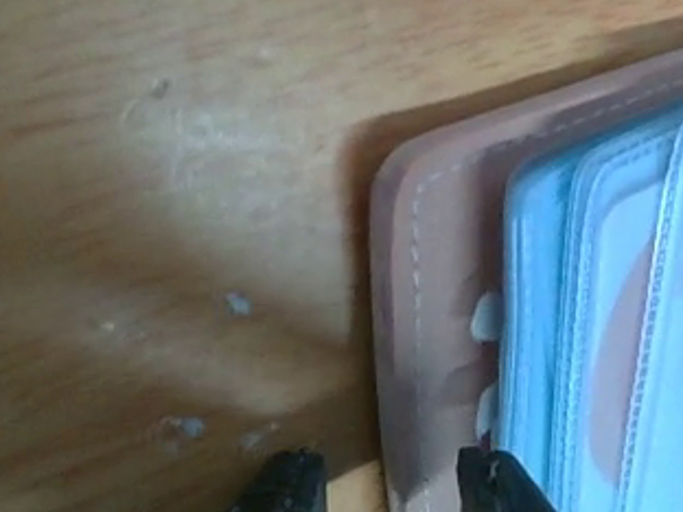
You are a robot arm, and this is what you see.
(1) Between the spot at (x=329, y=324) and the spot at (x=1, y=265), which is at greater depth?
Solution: The spot at (x=329, y=324) lies farther out.
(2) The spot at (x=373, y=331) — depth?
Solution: 3.8 inches.
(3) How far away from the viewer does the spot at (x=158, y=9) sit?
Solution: 2.7 inches from the camera.
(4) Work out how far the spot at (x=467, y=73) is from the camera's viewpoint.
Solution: The camera is 3.5 inches from the spot at (x=467, y=73).
